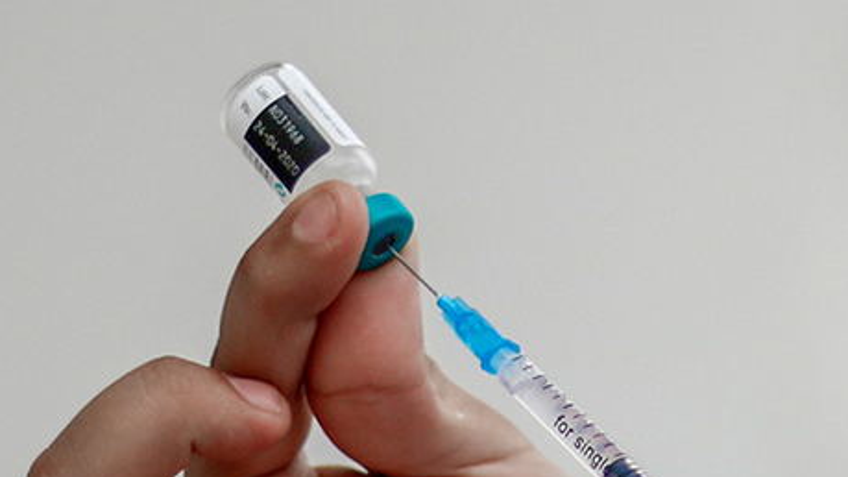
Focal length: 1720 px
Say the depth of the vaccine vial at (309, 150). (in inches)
approx. 9.8 inches

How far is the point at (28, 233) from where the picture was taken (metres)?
approx. 0.331 metres

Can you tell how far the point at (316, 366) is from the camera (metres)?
approx. 0.248 metres

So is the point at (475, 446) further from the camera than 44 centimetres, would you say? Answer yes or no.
no

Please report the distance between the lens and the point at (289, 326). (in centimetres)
approx. 24.2 centimetres

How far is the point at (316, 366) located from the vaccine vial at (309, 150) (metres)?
approx. 0.031 metres

